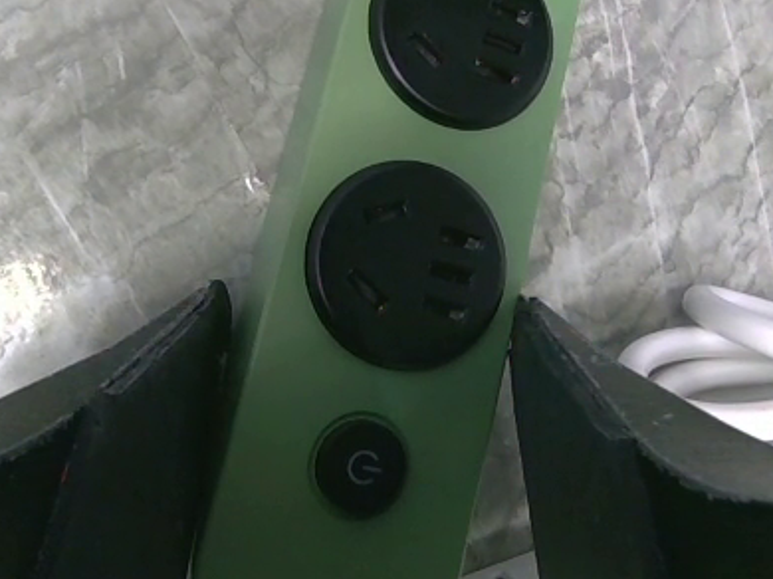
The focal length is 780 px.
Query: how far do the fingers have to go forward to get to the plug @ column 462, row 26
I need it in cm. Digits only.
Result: 3.3
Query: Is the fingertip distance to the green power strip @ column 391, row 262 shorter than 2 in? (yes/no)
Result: yes
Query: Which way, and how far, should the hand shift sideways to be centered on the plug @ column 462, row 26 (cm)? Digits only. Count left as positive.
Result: -1.7
